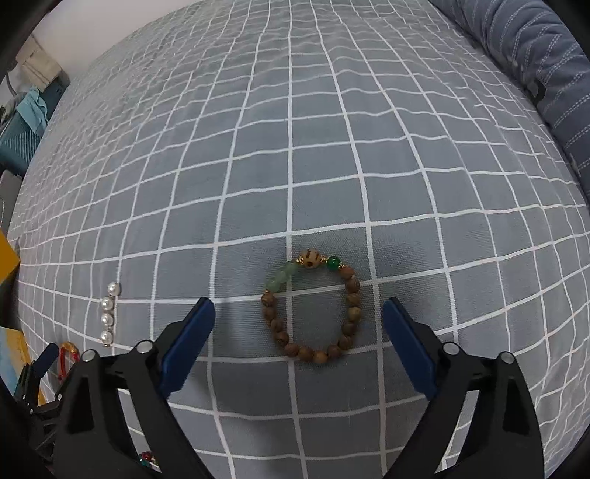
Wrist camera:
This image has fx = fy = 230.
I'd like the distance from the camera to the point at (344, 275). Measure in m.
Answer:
About 0.125 metres
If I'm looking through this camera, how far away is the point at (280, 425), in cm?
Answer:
About 9.9 centimetres
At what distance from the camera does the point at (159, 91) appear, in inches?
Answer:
About 9.4 inches
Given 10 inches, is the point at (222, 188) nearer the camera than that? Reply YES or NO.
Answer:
YES
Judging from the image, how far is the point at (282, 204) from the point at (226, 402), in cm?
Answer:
About 13.3 centimetres
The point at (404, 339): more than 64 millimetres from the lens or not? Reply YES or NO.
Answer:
YES
